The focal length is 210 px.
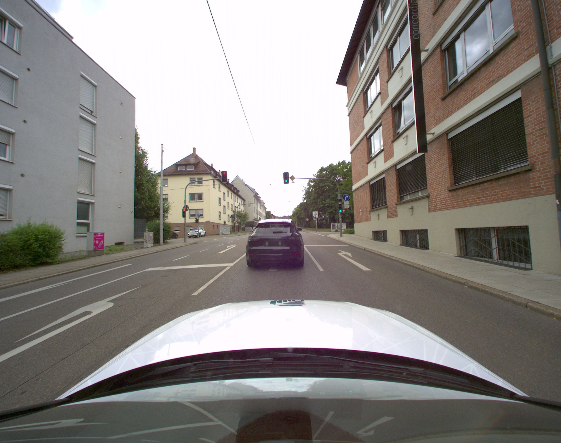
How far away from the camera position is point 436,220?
8990 millimetres

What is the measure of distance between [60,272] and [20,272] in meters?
1.46

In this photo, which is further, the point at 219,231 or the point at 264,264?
the point at 219,231

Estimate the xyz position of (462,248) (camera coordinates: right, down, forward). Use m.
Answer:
(6.74, 1.07, 7.94)

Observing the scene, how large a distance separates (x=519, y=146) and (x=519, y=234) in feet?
7.96

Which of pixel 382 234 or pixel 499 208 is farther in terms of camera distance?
pixel 382 234

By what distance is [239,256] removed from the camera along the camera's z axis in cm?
939

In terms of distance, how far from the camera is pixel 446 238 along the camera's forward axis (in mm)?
8448

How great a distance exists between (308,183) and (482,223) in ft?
158

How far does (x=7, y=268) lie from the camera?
312 inches

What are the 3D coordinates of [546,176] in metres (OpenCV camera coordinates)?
(6.49, -1.07, 5.19)

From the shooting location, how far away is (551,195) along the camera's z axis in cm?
503

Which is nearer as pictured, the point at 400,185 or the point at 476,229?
the point at 476,229

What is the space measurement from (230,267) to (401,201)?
9630 mm

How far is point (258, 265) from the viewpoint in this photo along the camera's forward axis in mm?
6623

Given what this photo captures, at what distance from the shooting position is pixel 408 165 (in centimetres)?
1114

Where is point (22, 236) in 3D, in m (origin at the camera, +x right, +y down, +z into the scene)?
(-10.13, 0.61, 8.12)

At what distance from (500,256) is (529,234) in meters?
1.21

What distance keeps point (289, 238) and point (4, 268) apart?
35.9 feet

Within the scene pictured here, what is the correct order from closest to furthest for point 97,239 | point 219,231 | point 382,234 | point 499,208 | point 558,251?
point 558,251 → point 499,208 → point 97,239 → point 382,234 → point 219,231

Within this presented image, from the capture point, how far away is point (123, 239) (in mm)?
16736

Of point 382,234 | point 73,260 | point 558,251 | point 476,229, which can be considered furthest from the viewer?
point 382,234

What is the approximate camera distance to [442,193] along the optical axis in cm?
862
